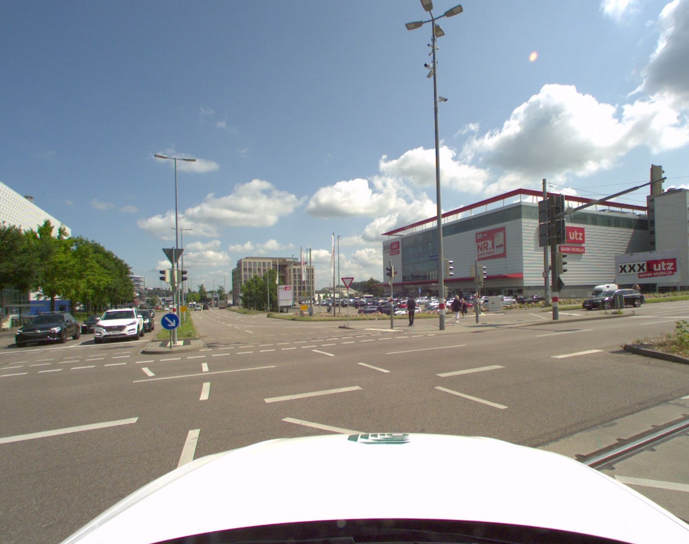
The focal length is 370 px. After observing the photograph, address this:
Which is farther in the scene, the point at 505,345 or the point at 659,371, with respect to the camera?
the point at 505,345

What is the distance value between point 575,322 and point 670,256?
4266 centimetres

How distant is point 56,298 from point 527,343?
217ft

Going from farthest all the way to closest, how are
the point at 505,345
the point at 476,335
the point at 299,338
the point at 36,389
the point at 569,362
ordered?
1. the point at 299,338
2. the point at 476,335
3. the point at 505,345
4. the point at 36,389
5. the point at 569,362

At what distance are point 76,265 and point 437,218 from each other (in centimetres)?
5671

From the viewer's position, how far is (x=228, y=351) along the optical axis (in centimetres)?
1280

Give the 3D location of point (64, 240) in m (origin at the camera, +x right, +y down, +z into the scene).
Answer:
(-39.26, -4.15, 56.77)

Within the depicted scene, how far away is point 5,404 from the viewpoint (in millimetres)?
6821

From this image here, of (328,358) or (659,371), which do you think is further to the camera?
(328,358)

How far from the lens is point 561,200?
18.0m

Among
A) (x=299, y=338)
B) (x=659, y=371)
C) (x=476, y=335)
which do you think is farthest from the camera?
(x=299, y=338)

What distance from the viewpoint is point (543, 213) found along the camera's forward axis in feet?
62.6

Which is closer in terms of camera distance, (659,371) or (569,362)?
(659,371)

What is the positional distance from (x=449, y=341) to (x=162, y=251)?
1248 centimetres

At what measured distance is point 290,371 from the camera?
801 centimetres

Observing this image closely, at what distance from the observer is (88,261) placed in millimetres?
58381

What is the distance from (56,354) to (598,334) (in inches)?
766

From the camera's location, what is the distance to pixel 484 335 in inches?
509

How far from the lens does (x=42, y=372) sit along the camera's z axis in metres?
10.3

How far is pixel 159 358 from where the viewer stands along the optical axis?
12.0 m

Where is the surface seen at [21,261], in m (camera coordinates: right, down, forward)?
(-27.78, -0.84, 34.94)

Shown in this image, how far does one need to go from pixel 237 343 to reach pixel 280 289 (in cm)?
6465

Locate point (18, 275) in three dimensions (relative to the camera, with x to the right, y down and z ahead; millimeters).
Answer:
(-29410, 424, 36563)
